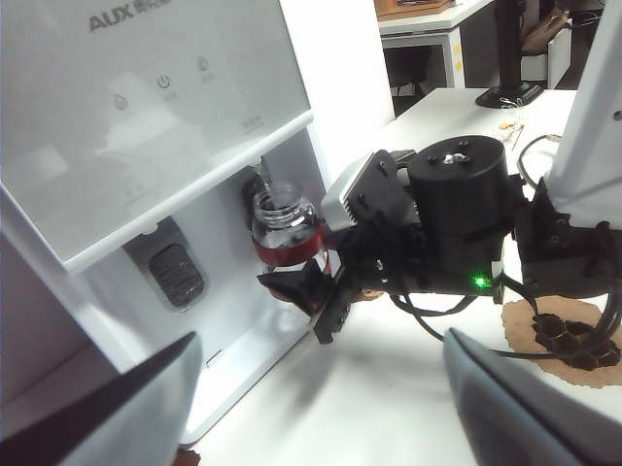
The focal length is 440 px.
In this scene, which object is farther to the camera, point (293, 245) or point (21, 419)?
point (21, 419)

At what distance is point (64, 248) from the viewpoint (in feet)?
0.908

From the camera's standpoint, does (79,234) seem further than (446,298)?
No

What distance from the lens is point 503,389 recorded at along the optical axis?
0.079 m

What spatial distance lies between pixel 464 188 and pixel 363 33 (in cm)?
56.4

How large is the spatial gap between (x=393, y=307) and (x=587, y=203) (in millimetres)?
238

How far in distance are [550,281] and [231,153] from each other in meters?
0.245

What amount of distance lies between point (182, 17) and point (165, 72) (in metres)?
0.037

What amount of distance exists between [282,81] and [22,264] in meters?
0.367

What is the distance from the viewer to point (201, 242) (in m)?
0.395

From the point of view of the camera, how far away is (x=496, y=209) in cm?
27.3

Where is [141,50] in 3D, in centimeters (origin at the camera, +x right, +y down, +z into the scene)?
(-11.2, -11.6, 28.0)

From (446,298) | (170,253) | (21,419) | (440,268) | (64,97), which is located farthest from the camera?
(21,419)

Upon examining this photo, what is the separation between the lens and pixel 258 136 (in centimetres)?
35.0

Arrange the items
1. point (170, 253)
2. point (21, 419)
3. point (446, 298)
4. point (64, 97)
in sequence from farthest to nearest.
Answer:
point (21, 419), point (446, 298), point (170, 253), point (64, 97)

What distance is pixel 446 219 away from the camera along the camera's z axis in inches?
11.08

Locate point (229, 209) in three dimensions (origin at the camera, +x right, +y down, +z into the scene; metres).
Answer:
(-0.082, -0.023, 0.404)

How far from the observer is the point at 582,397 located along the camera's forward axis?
34.4 centimetres

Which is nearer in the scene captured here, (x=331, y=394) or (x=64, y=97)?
(x=64, y=97)

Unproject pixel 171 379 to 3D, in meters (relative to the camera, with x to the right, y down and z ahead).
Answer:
(-0.029, 0.029, 0.088)

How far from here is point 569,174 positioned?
0.862 ft

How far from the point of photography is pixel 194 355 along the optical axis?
101 mm

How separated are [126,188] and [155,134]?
41mm
